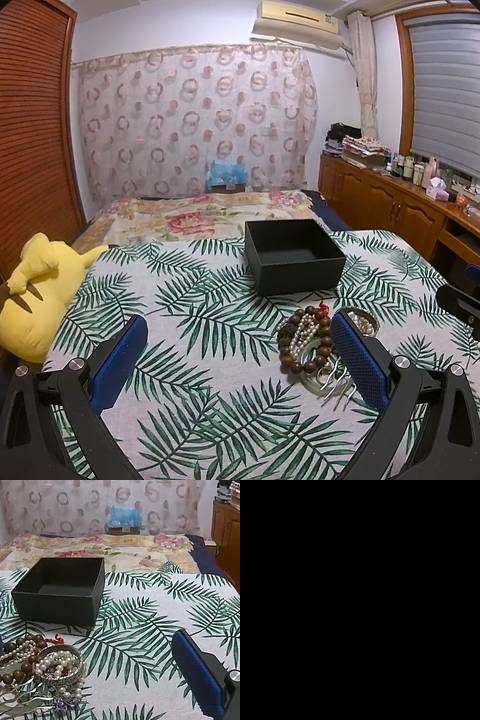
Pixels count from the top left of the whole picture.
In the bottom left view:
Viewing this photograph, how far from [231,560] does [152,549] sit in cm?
91.9

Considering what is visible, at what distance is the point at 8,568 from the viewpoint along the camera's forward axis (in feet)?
3.41

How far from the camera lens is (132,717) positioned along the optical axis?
0.641 feet

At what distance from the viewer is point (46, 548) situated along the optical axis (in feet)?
4.49

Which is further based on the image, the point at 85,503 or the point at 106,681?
the point at 85,503

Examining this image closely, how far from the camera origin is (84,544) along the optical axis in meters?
1.40

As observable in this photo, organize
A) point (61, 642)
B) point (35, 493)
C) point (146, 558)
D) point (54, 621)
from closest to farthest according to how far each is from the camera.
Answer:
point (61, 642), point (54, 621), point (146, 558), point (35, 493)

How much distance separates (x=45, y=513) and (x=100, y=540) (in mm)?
1024

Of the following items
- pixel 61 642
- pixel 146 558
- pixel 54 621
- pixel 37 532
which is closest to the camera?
pixel 61 642

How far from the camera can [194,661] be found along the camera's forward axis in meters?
0.09

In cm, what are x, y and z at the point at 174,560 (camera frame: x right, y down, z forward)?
(32.6, -22.1, 118.3)

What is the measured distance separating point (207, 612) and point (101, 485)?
1.96 meters

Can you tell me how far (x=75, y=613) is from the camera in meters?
0.29

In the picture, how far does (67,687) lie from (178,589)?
0.894 feet

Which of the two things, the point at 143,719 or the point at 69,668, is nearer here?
the point at 143,719

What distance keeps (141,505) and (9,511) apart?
1.50 meters

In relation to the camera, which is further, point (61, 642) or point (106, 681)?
point (61, 642)

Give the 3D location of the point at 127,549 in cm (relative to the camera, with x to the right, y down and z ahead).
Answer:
(5.2, -32.6, 131.7)

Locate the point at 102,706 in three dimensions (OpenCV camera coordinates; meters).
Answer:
(-0.015, 0.117, 0.206)

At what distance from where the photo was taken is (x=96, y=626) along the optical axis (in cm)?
31.2

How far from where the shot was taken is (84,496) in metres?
1.93

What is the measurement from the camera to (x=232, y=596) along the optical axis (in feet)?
1.19

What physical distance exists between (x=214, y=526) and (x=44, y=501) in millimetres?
1871
